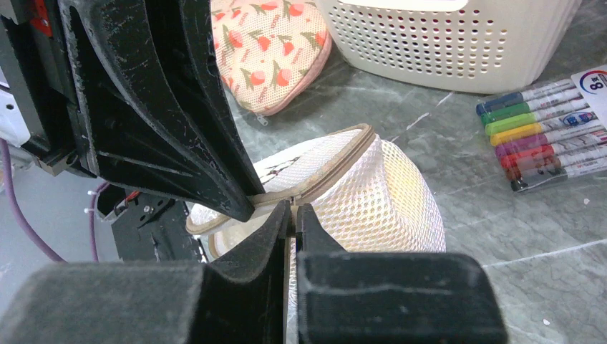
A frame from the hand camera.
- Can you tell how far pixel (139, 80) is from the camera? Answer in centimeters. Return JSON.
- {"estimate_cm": 11.1}
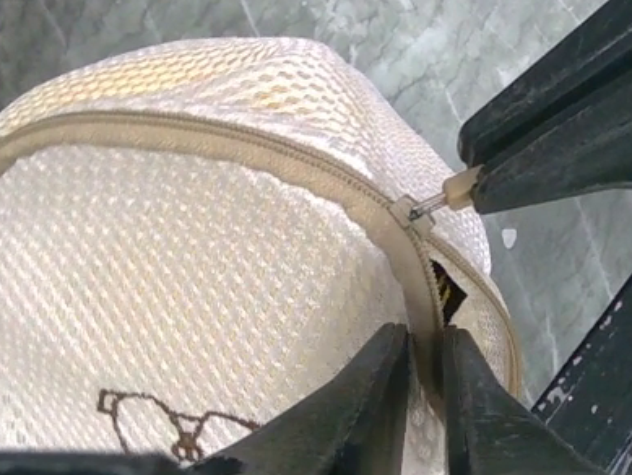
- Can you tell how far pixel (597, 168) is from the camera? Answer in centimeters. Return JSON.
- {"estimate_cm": 12.4}
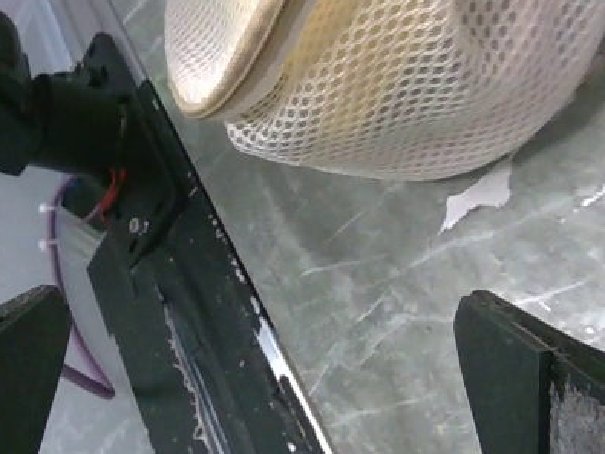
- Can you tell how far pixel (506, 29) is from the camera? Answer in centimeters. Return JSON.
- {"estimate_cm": 20.2}
